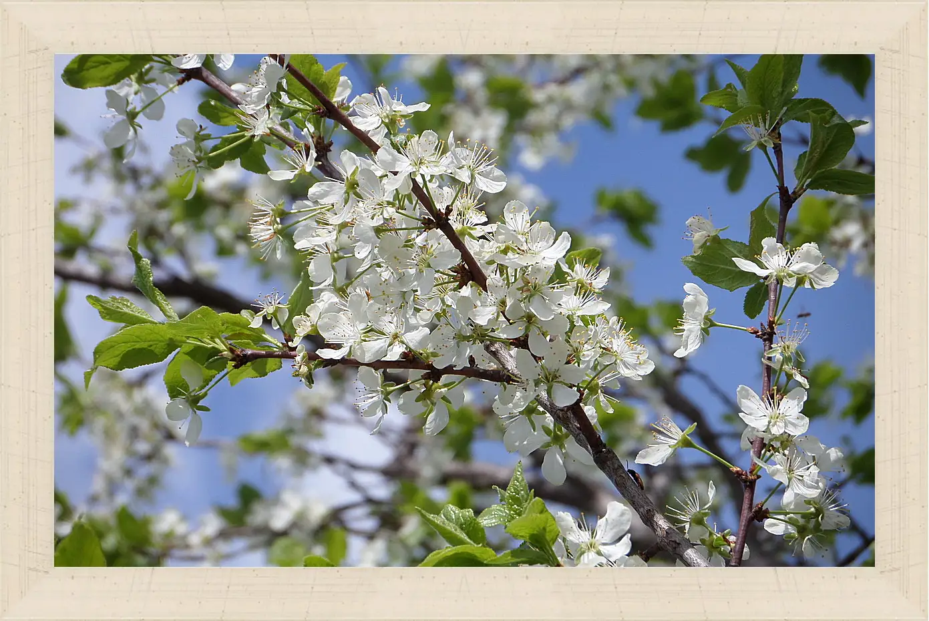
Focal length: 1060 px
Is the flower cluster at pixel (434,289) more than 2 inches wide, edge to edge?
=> Yes.
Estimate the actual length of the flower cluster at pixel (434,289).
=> Roughly 5.8 inches.
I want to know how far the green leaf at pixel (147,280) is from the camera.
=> Roughly 13.1 inches.
